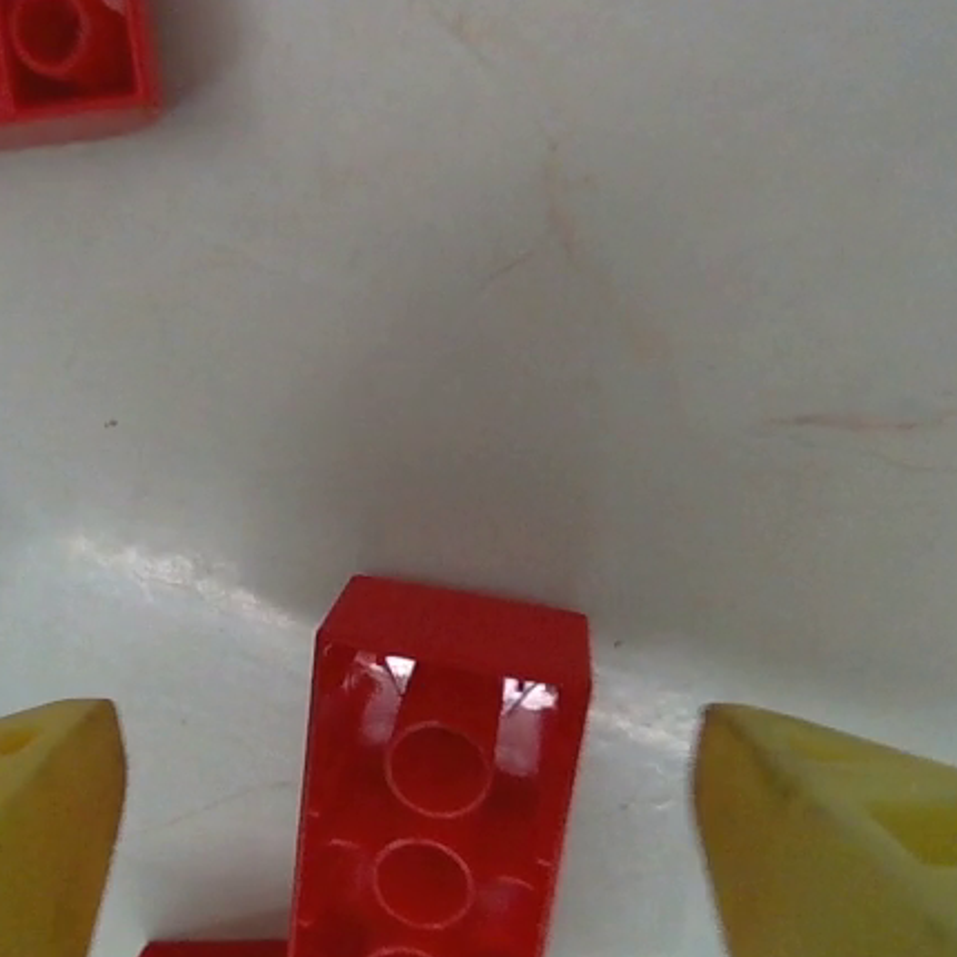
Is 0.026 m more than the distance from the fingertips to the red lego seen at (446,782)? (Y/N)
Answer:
Y
